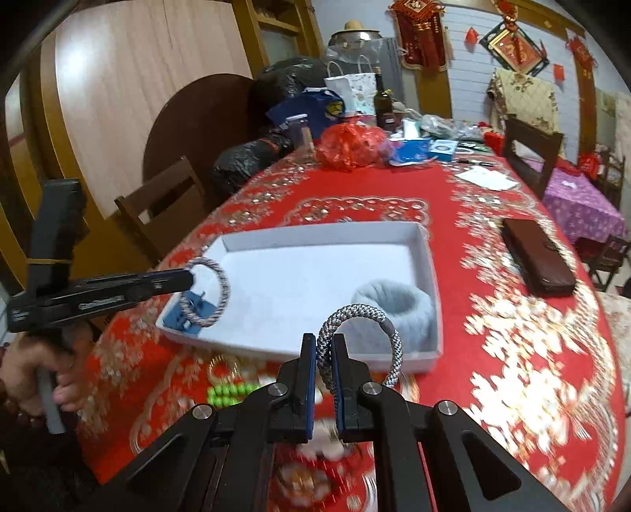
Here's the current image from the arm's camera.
<question>between the point at (296, 293) and the point at (496, 426) which is further from camera</question>
<answer>the point at (296, 293)</answer>
<question>I want to know how far the point at (402, 255) is from the camera. Report lengths in cm. Round it.</question>
<answer>32cm</answer>
<question>The point at (401, 198) vs the point at (263, 365): how much deeper into the scene is the first? Report lengths in cm. Round it.</question>
<answer>21cm</answer>
<question>Find the depth of the point at (237, 180). Report lengths in cm. Round it.</question>
<answer>87cm</answer>
